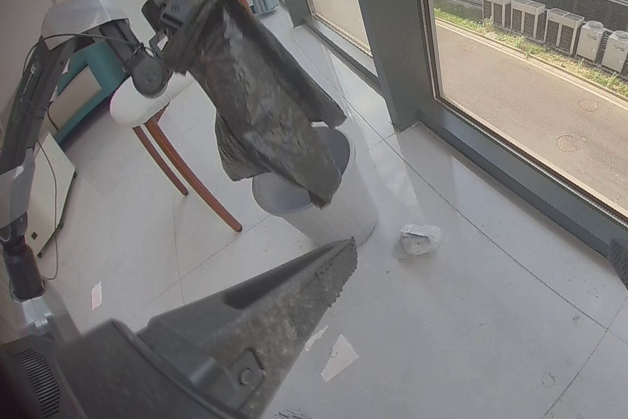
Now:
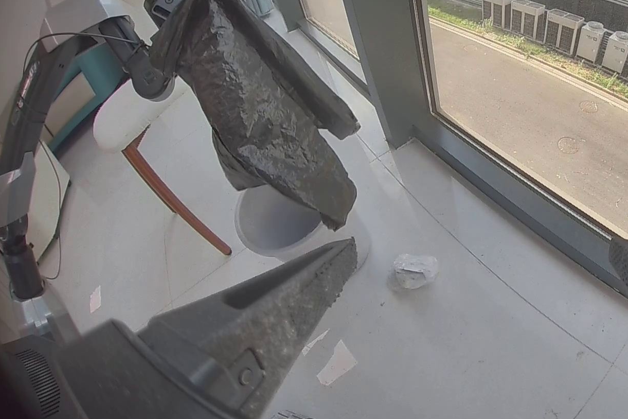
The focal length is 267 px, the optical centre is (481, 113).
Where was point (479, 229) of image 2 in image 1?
[480, 203]
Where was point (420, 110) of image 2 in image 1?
[425, 96]
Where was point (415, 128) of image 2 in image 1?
[420, 112]
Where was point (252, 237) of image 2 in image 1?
[267, 202]
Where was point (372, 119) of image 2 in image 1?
[379, 105]
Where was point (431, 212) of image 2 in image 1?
[435, 188]
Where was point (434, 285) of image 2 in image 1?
[438, 252]
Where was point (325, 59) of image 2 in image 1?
[332, 52]
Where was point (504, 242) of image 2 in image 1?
[503, 214]
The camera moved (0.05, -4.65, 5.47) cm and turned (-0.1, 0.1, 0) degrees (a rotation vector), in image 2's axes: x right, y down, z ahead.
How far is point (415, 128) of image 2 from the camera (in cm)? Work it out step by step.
Match in image 1: (420, 112)
Lens distortion: small
With the camera's turn undone = (420, 112) rotated by (0.1, -0.1, 0) degrees = (420, 112)
Shift in y = 112 - 128 = -16 px
Pixels from centre = 112 - 113 = -1 px
Depth = (focal length × move down - pixels from centre × move ahead) / shift = (267 × (-4.65) - (-1) × 5.47) / (-16) = (-1241.55 - (-5.47)) / (-16) = -1236.08 / (-16) = 77.3 cm
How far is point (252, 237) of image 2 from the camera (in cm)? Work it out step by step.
Match in image 1: (267, 202)
Lens distortion: too large to triangulate
Estimated depth ≈ 34.6 cm
